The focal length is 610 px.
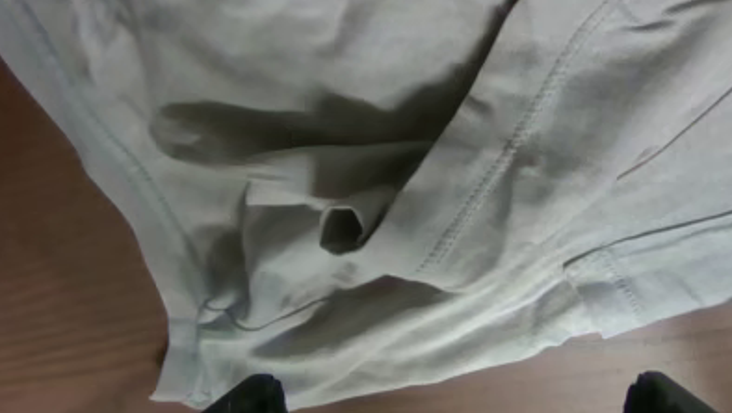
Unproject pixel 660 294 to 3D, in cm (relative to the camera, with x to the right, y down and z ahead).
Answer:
(10.9, 3.3, 21.0)

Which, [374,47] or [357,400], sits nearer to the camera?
[374,47]

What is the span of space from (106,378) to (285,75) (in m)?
0.18

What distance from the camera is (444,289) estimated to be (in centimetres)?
19.2

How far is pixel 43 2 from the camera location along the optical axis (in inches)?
6.96

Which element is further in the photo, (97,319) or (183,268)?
(97,319)

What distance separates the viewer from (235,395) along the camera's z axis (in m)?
0.09

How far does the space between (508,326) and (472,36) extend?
0.365ft

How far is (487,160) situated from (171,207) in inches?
4.40

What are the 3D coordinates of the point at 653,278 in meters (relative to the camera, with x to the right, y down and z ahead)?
(0.104, 0.026, 0.206)

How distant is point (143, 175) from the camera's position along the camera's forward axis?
0.694 feet

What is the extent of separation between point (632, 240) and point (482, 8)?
9.7 cm

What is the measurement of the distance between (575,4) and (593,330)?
128mm

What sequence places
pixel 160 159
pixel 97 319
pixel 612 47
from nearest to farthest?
1. pixel 612 47
2. pixel 160 159
3. pixel 97 319

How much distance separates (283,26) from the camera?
0.17 m

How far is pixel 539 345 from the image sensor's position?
0.23 meters

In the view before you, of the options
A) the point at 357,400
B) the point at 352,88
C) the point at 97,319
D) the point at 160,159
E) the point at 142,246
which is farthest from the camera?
the point at 357,400

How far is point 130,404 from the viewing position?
0.980 feet

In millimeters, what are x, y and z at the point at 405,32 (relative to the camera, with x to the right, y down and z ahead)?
(12, -50, 172)

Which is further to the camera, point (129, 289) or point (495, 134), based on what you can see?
point (129, 289)

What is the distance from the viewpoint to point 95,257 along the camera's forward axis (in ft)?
0.79

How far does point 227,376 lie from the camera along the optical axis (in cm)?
23.5

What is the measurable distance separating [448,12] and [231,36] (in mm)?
62
